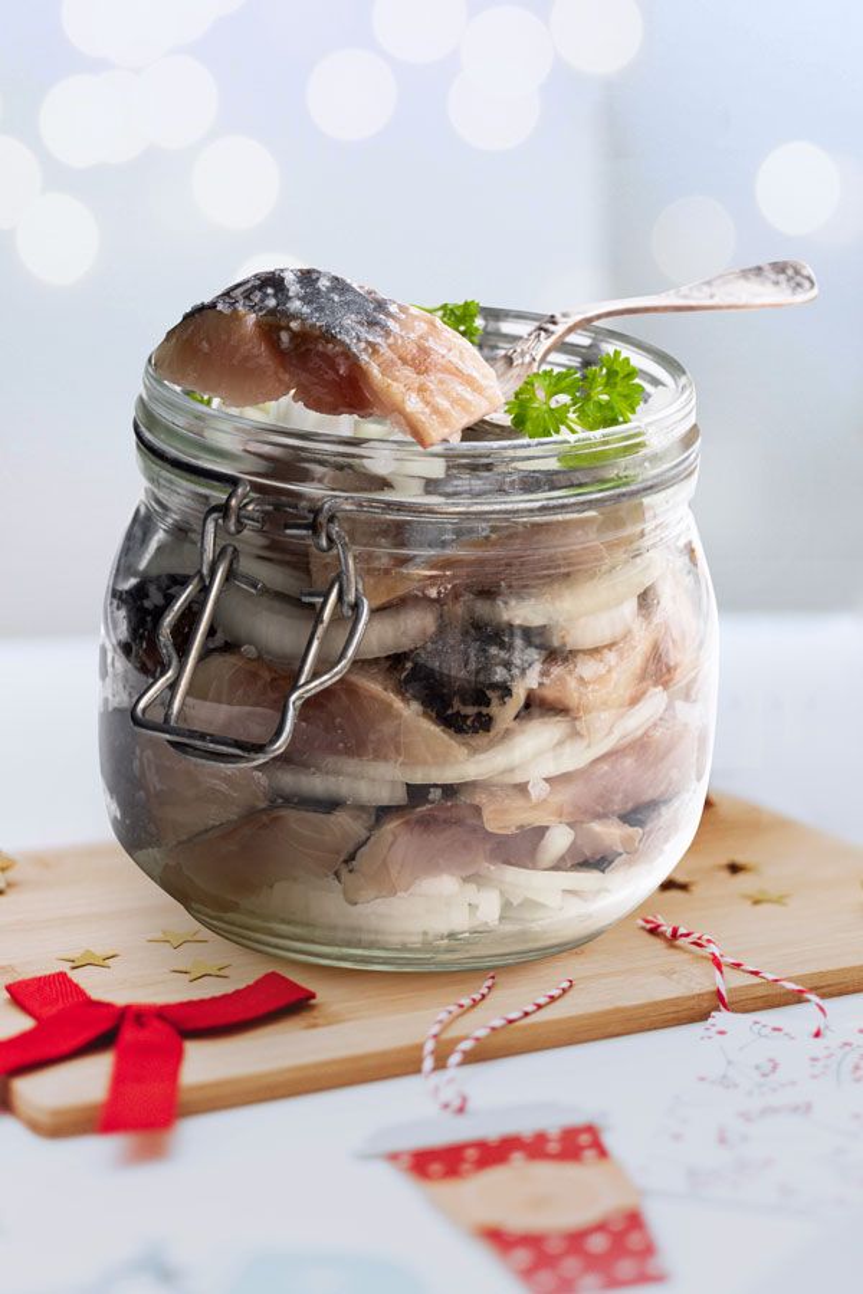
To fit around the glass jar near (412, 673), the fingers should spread 10.4 centimeters.
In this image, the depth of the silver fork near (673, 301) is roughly 52.0 centimeters.
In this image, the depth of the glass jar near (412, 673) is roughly 44.6 centimeters.
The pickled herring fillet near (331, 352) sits 44.3 centimeters from the camera.
